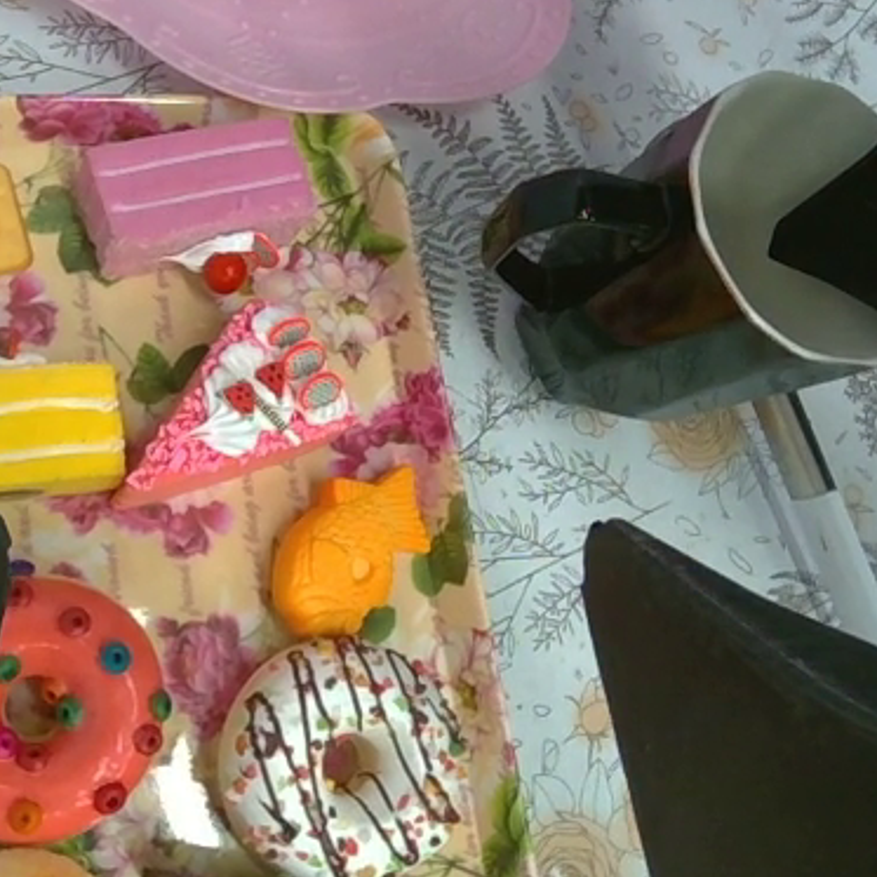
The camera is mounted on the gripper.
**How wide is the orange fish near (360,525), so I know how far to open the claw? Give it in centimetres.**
about 3.4 centimetres

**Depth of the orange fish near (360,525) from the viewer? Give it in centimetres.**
about 30.4 centimetres

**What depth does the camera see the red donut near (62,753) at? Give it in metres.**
about 0.252 metres

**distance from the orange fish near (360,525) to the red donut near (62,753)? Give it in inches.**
about 4.2 inches

